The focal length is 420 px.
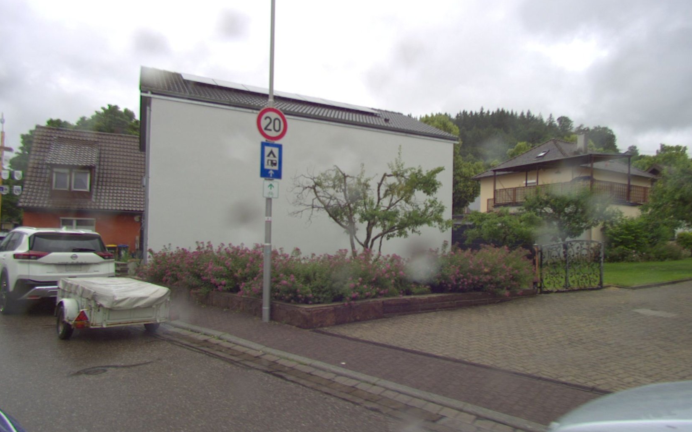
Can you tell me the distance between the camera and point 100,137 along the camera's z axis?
89.8ft

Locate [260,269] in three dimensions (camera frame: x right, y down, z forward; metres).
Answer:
(-1.71, 1.06, 8.44)

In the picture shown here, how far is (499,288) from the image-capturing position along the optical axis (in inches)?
353

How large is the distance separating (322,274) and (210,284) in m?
3.02

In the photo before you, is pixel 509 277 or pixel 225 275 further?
pixel 509 277

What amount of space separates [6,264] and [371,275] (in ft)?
23.2

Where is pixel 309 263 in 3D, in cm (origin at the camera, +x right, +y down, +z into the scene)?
(-65, 84, 754)

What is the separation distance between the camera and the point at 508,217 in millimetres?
14397

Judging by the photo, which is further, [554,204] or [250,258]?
[554,204]

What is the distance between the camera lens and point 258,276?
7.77 m

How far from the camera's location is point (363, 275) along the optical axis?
748cm

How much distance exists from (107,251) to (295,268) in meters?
4.04

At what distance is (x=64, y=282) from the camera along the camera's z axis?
7.88 metres

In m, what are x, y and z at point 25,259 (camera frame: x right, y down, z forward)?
(-5.92, 0.78, 7.78)

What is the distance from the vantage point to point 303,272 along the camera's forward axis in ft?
24.3

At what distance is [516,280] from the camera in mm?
9236

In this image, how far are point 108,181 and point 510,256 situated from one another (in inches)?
958

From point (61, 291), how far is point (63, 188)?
797 inches

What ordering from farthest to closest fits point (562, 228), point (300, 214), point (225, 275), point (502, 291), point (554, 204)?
point (554, 204) → point (562, 228) → point (300, 214) → point (502, 291) → point (225, 275)

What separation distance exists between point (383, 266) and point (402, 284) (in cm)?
84

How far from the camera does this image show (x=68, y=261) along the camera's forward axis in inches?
319

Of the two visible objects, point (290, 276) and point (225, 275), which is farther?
point (225, 275)

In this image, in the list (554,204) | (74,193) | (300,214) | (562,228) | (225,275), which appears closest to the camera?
(225,275)
